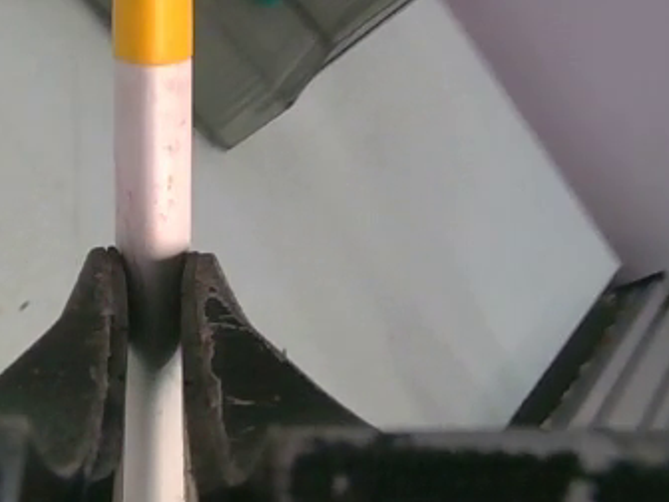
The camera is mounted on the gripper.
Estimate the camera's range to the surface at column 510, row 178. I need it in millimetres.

651mm

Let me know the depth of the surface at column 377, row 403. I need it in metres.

0.45m

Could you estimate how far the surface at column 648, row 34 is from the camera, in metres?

0.68m

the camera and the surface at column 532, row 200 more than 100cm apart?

no

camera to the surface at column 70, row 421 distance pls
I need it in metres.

0.08m

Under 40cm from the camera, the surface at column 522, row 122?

no

